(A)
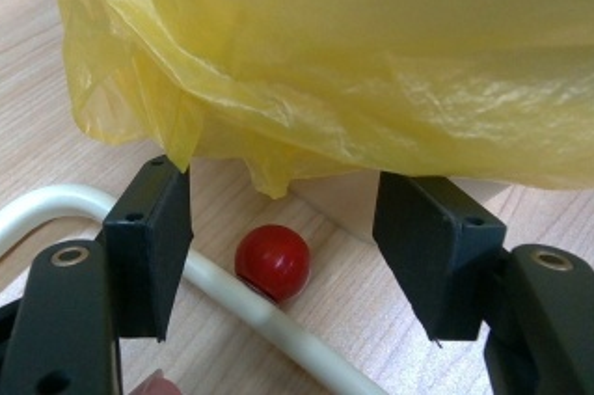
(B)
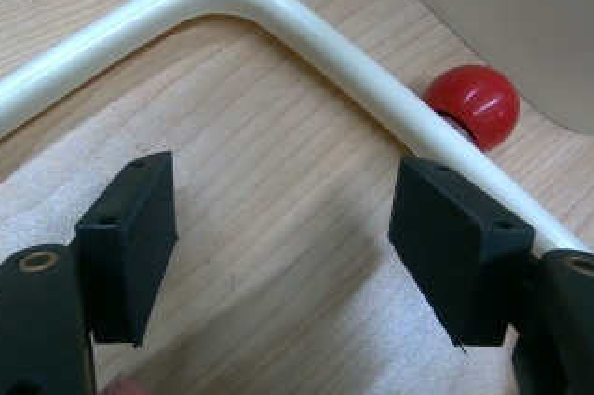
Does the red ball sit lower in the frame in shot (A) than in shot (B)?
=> yes
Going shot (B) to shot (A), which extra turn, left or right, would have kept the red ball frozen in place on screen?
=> left
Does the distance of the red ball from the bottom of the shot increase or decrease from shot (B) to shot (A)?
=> decrease
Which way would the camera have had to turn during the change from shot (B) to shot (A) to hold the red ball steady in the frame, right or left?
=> left
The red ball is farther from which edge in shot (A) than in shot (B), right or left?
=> right
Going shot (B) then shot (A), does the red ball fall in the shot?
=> yes
